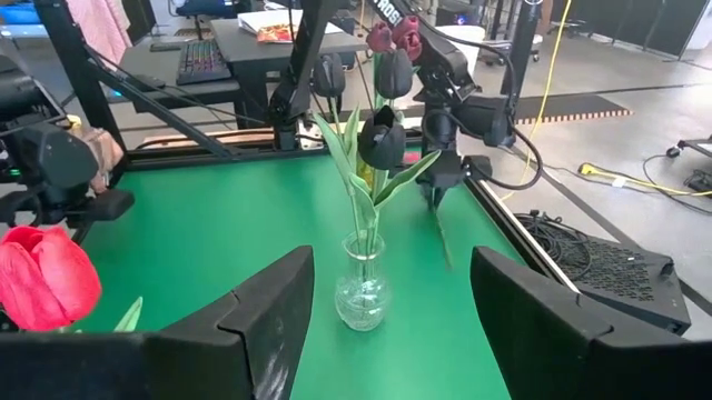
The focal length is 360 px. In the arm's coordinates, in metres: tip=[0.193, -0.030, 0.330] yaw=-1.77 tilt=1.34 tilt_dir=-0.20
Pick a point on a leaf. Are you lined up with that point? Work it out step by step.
Leaf: at (406, 177)
Going straight down, the gripper lands: below the picture
Gap right in the picture ≈ 0.028 m
Gap up in the picture ≈ 0.187 m
Picture right, in the arm's axes = (cos(yaw), sin(yaw)) = (cos(-1.77), sin(-1.77)) = (-0.198, -0.980)
Picture up, in the arm's axes = (-sin(yaw), cos(yaw)) = (0.980, -0.198)
Move = gap right × picture right + gap up × picture up = 0.028 × (-0.198, -0.980) + 0.187 × (0.980, -0.198) = (0.178, -0.064) m
Goal = tip + move = (0.193, -0.030) + (0.178, -0.064) = (0.371, -0.094) m
Length of the move = √(0.178² + (-0.064)²) = 0.189 m
Lined up (within 0.02 m)? 0.189 ≥ 0.02, so no
